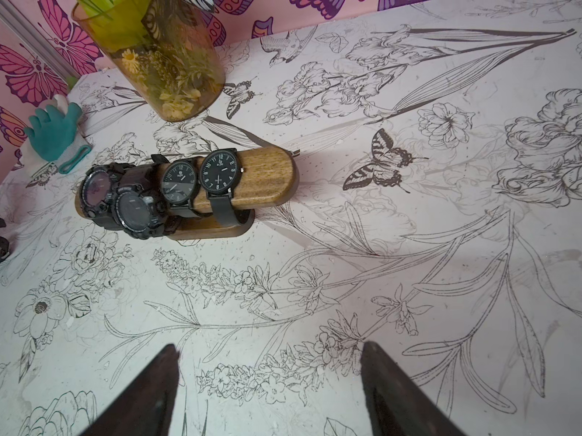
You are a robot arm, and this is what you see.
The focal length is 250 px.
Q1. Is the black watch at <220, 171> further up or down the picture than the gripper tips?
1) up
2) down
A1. 1)

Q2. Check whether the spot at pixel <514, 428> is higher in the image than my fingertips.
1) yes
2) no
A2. 2)

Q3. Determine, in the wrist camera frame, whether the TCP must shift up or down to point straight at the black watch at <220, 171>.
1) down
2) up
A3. 2)

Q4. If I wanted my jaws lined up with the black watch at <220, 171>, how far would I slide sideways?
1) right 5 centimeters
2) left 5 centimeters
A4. 2)

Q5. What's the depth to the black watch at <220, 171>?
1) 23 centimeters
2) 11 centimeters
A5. 1)

